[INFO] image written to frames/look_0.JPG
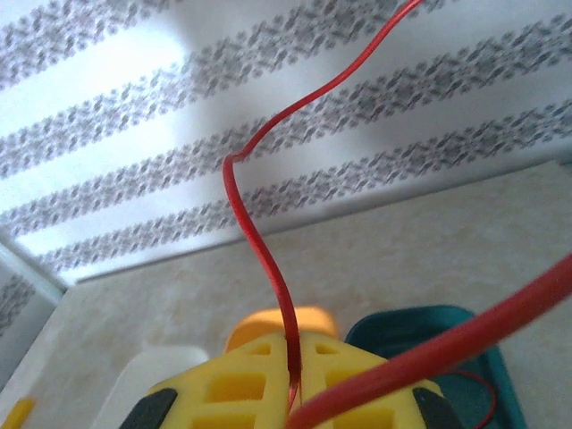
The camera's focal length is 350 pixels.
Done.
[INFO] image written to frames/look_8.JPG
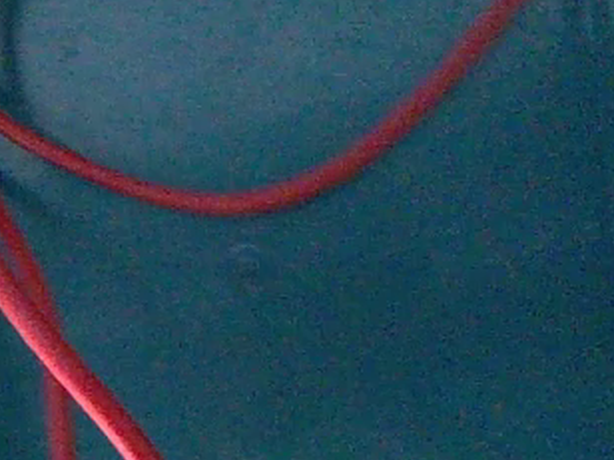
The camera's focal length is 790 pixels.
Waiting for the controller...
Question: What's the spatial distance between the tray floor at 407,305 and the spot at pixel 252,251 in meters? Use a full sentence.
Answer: Measured in 3D, the distance from the tray floor at 407,305 to the spot at pixel 252,251 is 0.028 meters.

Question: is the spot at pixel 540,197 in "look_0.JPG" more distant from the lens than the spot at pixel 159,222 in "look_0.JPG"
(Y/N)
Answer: N

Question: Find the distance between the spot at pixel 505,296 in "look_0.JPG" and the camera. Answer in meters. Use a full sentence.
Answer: The spot at pixel 505,296 in "look_0.JPG" is at a depth of 0.461 meters.

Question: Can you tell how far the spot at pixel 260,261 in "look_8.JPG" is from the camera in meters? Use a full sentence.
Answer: In camera coordinates, the spot at pixel 260,261 in "look_8.JPG" has a depth of 0.138 meters.

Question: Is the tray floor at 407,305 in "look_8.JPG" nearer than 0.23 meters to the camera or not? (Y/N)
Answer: Y

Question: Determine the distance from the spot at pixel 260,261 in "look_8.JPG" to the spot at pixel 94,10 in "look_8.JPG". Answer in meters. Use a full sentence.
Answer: distance from the spot at pixel 260,261 in "look_8.JPG" to the spot at pixel 94,10 in "look_8.JPG" is roughly 0.053 meters

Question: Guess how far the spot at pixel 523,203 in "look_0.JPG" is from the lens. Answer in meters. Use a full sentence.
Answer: The camera is separated from the spot at pixel 523,203 in "look_0.JPG" by 0.558 meters.

